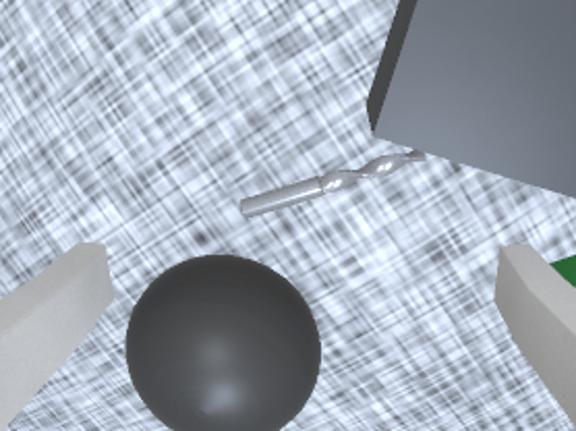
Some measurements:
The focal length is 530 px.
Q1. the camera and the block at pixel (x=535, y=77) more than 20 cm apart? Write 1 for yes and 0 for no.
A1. 0

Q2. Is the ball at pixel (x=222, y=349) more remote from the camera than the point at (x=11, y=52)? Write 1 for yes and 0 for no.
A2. 0

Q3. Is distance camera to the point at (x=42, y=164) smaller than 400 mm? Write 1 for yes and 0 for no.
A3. 1

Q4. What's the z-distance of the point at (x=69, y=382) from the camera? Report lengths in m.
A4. 0.240 m.

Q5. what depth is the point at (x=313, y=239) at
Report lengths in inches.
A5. 7.7 in.

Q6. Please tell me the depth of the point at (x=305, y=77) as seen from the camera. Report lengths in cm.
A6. The camera is 17.5 cm from the point at (x=305, y=77).

